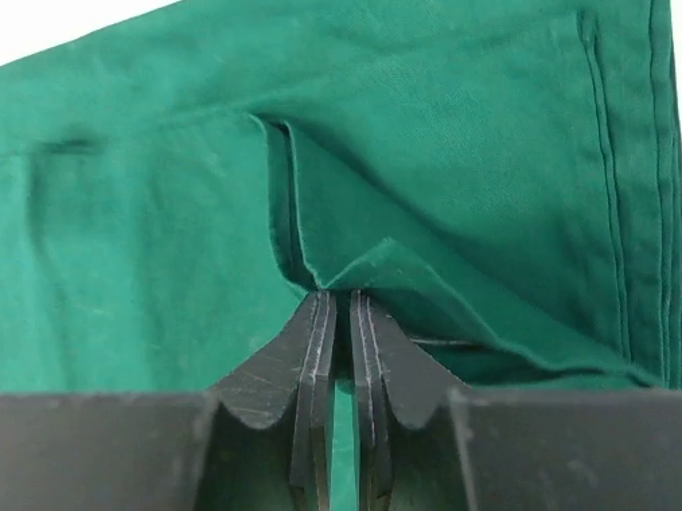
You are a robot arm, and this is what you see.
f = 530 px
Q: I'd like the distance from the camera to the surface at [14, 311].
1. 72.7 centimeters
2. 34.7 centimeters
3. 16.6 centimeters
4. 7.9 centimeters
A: 2
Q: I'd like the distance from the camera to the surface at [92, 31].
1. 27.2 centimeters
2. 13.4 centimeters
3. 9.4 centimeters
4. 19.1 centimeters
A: 1
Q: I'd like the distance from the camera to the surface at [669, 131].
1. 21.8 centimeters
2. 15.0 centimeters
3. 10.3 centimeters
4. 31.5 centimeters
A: 2
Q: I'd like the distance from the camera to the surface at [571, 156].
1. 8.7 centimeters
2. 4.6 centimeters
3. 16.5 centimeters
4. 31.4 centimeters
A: 3
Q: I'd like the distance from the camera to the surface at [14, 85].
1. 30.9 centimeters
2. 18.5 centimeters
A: 1
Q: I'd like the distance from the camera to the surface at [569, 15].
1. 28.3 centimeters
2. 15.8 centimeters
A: 2
